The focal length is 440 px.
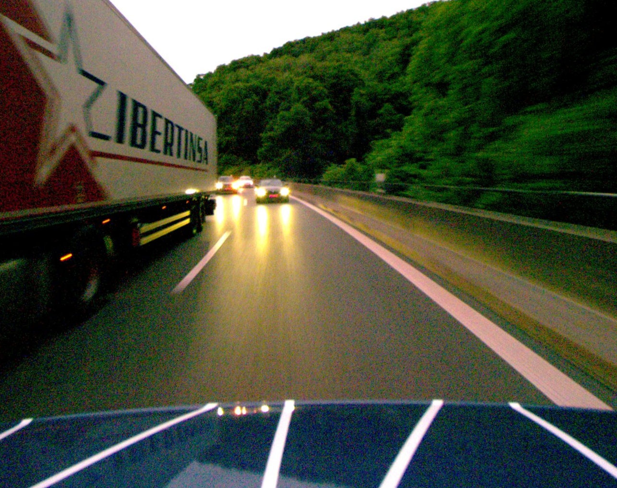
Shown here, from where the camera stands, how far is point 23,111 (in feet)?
11.9

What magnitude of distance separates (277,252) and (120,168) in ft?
14.6

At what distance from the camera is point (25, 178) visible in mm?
3685

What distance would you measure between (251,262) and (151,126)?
10.4ft

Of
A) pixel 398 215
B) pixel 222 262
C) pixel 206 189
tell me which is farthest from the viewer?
pixel 206 189

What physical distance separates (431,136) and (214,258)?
1020 inches

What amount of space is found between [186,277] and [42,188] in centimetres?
384

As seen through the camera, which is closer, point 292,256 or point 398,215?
point 292,256

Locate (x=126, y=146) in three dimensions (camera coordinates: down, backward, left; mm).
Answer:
(-1397, -6094, 2628)

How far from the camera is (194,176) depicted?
11.3 m

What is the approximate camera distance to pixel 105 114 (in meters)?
5.36

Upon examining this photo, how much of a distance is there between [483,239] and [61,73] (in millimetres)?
5804

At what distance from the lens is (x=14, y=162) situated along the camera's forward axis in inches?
139

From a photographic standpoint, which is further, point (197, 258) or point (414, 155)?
point (414, 155)

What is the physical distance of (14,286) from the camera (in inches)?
144

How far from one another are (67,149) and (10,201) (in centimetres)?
107

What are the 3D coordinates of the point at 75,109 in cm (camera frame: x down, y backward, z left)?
(-145, -452, 254)

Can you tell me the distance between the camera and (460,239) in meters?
7.34

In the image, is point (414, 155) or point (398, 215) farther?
point (414, 155)

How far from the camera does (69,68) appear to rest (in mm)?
4363

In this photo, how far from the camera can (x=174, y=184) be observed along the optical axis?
9175mm

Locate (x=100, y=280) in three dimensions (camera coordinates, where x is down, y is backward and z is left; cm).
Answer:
(44, -538, 255)

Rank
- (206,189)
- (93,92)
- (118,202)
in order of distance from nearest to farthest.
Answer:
(93,92)
(118,202)
(206,189)
